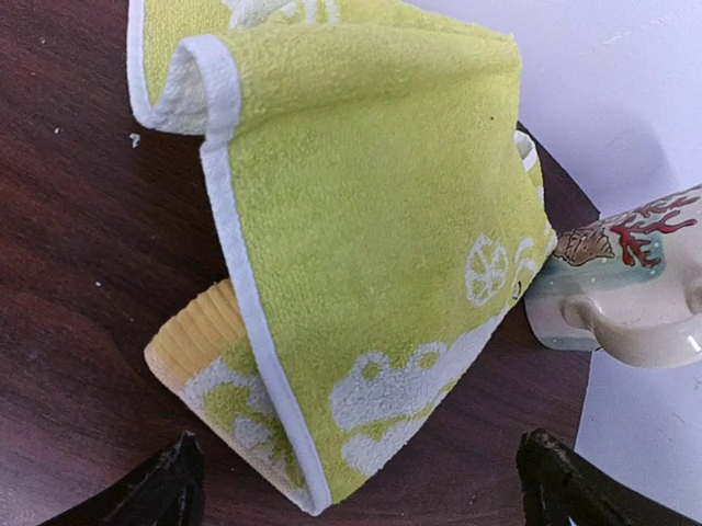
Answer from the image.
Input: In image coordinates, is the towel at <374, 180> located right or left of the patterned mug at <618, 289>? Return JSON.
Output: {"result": "left"}
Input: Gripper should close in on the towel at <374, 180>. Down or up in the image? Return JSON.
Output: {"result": "up"}
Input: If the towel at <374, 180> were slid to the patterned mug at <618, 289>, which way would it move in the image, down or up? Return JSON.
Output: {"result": "down"}
